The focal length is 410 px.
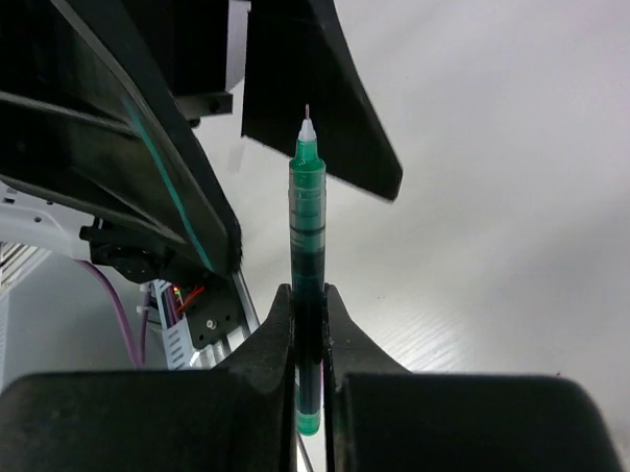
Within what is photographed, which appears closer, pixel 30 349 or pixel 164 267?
pixel 164 267

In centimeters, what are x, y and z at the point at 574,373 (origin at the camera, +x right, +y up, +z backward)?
(17.6, -9.3, -27.2)

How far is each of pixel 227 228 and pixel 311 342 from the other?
0.177 feet

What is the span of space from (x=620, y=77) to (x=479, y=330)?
0.24 metres

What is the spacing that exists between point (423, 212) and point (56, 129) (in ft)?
1.04

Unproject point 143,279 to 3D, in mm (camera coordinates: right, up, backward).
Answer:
(-177, -45, -420)

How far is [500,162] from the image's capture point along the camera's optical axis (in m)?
0.36

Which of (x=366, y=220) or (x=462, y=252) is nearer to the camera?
(x=462, y=252)

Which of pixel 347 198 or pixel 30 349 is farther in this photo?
pixel 30 349

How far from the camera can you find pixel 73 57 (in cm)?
9.2

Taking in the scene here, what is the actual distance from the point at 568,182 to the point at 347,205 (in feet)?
0.65

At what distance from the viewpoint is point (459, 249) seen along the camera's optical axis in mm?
345

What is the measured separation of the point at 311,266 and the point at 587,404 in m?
0.08

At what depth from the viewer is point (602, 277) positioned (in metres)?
0.28

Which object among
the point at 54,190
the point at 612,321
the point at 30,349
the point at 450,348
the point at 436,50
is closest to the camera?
the point at 54,190

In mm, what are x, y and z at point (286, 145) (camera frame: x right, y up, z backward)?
(-11, 36, -161)

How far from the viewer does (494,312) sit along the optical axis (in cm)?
31.2

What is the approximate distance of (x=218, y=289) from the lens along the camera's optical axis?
0.46 m

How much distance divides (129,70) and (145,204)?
0.03m

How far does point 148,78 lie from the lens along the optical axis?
84mm

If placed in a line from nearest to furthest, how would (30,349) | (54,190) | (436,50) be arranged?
(54,190) → (436,50) → (30,349)

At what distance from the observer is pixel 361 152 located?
5.47 inches

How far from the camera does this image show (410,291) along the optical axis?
35.4 centimetres
